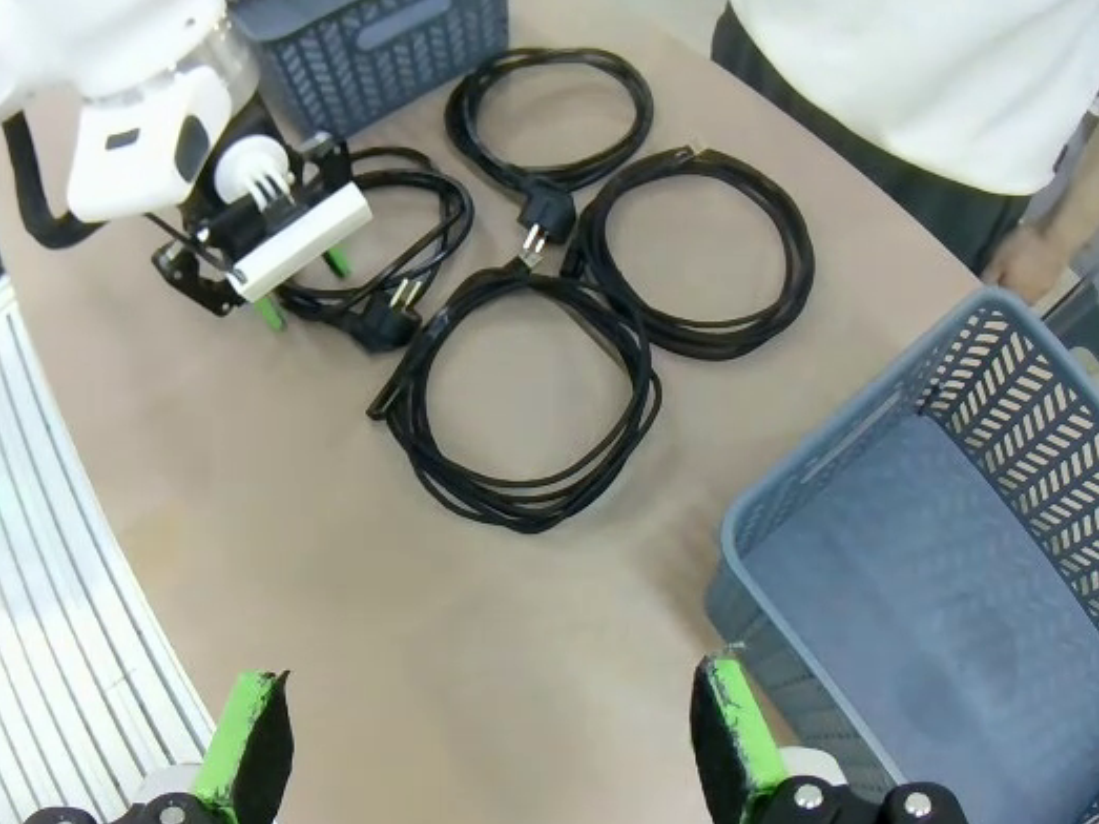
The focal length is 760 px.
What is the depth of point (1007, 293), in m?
0.328
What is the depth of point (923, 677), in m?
0.379
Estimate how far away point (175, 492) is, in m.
0.481
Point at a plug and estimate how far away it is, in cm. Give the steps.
Pixel: (549, 217)
Edge pixels: (522, 213), (573, 225)
Size in pixels = √((573 - 522)² + (225 - 213)²) = 52 px
True size ≈ 3.5 cm
Depth = focal length · true size / size in pixels = 760 · 3.5 / 52 = 51.2 cm
